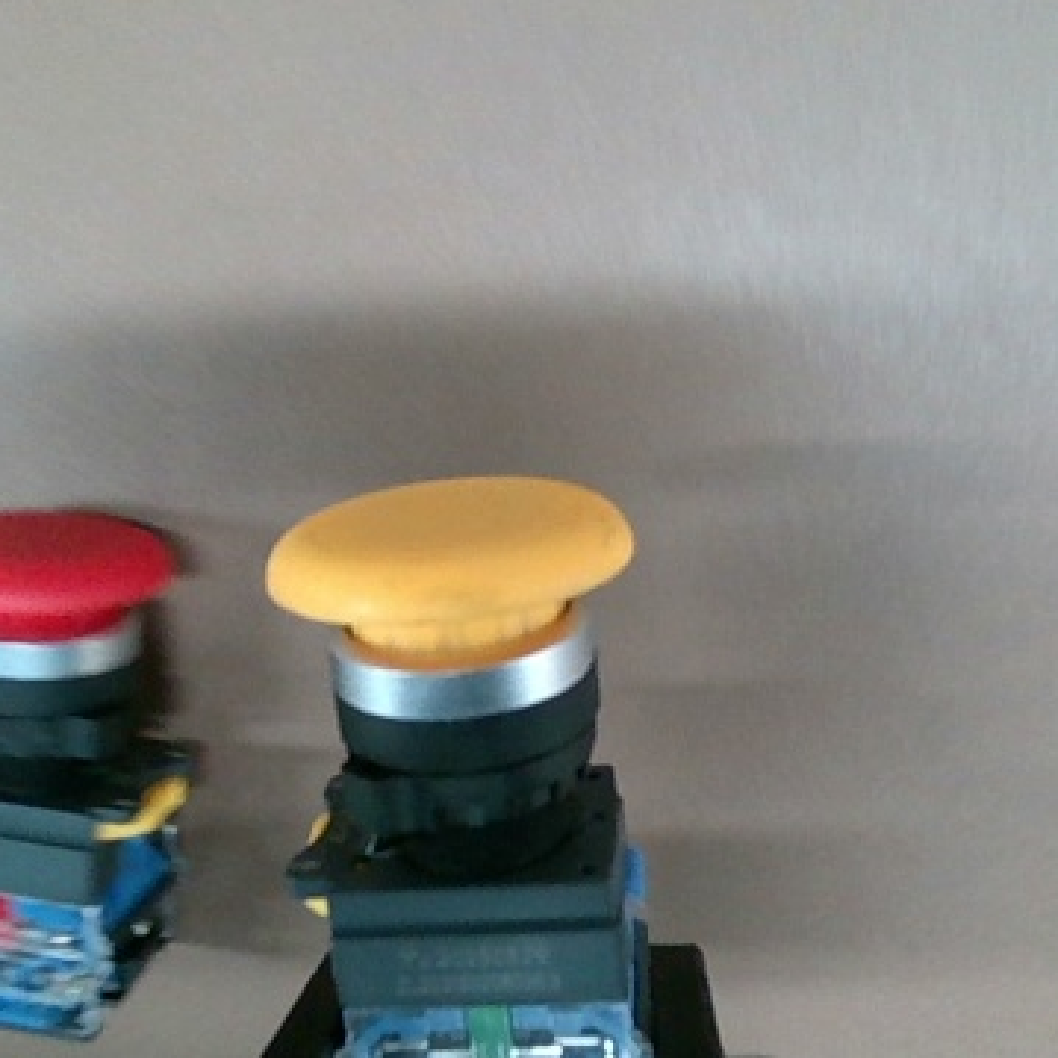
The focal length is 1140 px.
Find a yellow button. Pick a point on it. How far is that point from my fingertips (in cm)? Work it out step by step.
Where the fingertips would meet: at (509, 1006), depth ≈ 16.4 cm
Yellow button: at (443, 570), depth ≈ 12.2 cm
Ahead = object depth − fingertip depth = 12.2 − 16.4 = -4.2 cm
Right of the fingertips ≈ -0.4 cm
Down from the fingertips ≈ -6.2 cm
Total distance = √(ahead² + right² + down²) = √((-4.2)² + (-0.4)² + (-6.2)²) = 7.5 cm
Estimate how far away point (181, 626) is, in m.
0.19
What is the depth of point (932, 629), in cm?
18.3
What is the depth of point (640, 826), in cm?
19.5
